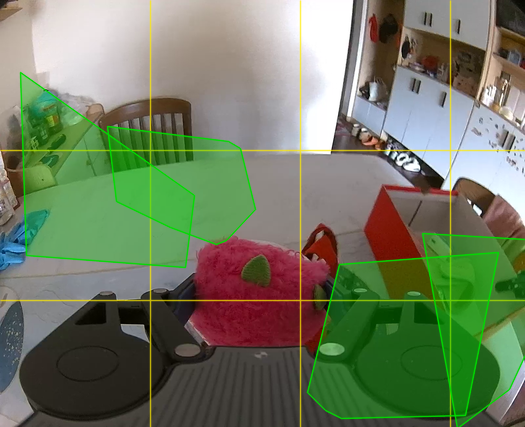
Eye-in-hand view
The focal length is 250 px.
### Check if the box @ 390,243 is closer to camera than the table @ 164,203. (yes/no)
Yes.

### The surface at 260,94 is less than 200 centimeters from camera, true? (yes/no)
Yes.

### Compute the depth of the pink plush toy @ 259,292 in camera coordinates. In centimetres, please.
11.3 centimeters.

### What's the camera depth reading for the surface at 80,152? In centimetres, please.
69.6 centimeters.

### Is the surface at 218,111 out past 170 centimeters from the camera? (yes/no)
No.

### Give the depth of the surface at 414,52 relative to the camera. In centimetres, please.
170.5 centimeters.

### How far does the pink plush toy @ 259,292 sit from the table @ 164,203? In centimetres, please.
40.8 centimeters.

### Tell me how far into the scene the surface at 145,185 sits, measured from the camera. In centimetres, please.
51.1 centimeters.

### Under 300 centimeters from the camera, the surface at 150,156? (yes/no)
Yes.

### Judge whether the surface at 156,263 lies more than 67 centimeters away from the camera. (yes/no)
No.

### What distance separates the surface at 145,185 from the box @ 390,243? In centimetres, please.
50.5 centimeters.

